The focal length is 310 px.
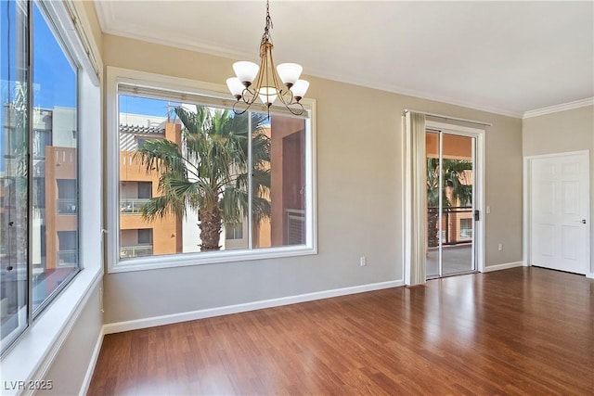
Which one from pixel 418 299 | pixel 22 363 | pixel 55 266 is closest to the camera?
pixel 22 363

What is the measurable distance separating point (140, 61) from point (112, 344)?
2.67m

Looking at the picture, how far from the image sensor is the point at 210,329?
306 cm

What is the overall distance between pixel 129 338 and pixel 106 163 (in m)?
1.63

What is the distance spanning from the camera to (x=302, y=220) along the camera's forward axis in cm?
401

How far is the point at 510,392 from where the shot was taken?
2051 mm

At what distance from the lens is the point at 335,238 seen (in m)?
4.09

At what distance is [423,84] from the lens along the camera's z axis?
14.4ft

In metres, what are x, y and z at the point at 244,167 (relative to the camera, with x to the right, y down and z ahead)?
(-0.62, -0.36, 3.66)

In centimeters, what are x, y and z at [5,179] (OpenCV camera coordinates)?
(-120, -8, 128)

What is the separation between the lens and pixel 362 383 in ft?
7.11

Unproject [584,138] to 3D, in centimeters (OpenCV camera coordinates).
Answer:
(470, -97, 509)

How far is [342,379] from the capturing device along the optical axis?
7.27ft

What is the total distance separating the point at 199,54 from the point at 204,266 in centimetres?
229

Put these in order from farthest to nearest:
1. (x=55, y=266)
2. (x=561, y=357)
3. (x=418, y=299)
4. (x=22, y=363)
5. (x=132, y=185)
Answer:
(x=418, y=299), (x=132, y=185), (x=561, y=357), (x=55, y=266), (x=22, y=363)

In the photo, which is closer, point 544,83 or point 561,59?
point 561,59

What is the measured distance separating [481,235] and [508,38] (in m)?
3.39

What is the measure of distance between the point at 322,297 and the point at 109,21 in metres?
3.70

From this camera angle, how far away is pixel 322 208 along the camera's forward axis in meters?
4.00

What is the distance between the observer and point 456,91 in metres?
4.65

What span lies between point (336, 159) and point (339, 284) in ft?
5.44

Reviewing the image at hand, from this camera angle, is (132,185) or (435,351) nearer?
(435,351)

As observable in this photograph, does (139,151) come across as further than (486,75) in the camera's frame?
No
